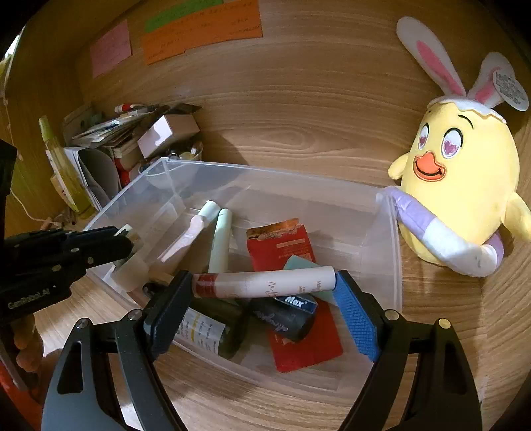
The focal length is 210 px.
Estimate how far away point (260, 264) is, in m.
0.171
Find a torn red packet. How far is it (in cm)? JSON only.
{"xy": [280, 245], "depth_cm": 17.6}
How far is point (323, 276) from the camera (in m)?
0.109
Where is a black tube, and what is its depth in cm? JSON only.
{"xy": [282, 317], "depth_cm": 12.2}
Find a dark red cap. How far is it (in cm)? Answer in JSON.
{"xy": [205, 285], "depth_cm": 10.8}
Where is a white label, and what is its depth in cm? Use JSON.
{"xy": [205, 332], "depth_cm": 11.4}
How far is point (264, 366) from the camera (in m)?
0.130
